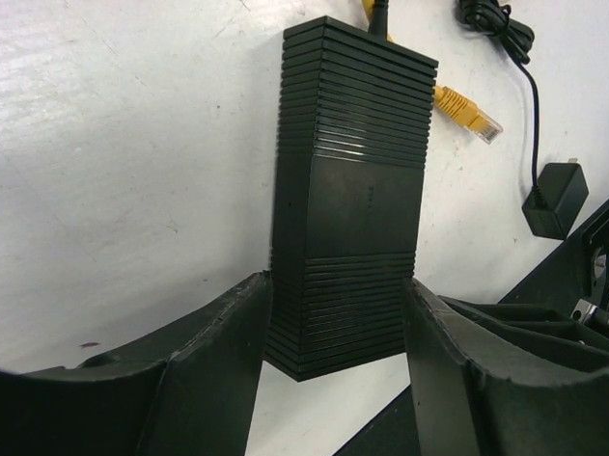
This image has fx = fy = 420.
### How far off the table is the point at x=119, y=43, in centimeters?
0.0

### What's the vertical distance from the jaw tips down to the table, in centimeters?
4.3

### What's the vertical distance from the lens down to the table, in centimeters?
15.7

